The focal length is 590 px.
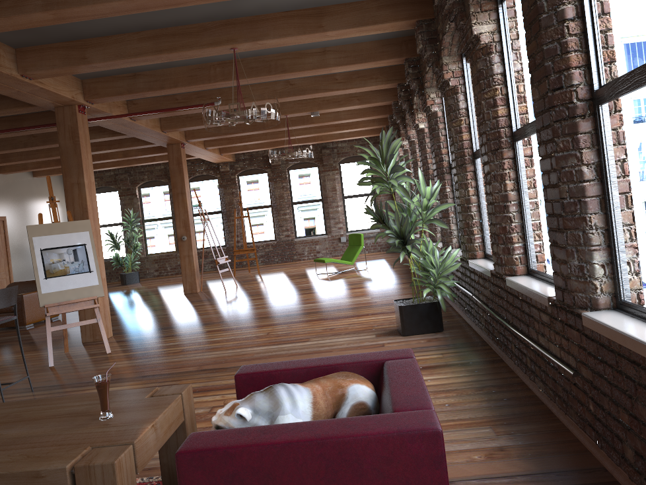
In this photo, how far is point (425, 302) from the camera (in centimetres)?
595

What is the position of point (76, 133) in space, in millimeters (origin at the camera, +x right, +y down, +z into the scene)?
(-3185, -1407, 7531)

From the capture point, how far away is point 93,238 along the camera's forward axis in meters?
7.04

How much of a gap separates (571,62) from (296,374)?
77.8 inches

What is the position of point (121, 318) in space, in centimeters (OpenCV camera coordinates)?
(-326, 123, 956)

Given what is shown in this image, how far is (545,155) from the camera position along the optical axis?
3074 mm

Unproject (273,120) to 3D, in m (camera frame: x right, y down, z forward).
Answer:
(-0.53, -1.32, 6.31)

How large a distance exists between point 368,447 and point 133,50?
5.28 meters

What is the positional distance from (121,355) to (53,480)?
4.78 m

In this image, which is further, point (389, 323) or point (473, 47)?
point (389, 323)

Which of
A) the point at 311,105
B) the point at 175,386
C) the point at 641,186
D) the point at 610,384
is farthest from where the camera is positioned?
the point at 311,105

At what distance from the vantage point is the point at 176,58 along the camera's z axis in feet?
20.1

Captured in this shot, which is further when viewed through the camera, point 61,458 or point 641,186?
point 641,186

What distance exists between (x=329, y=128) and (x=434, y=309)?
26.4ft

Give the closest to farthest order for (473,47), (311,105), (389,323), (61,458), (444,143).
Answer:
(61,458) < (473,47) < (389,323) < (444,143) < (311,105)

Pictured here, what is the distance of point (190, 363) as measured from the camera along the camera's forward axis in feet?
19.0

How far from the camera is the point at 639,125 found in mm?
2365

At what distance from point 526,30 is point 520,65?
0.83 meters

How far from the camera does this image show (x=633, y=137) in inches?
95.6

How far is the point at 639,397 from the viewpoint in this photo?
2322 millimetres

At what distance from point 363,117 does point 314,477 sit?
10.3 meters

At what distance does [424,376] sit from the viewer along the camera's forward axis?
4458 mm

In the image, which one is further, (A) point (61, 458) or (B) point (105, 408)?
(B) point (105, 408)
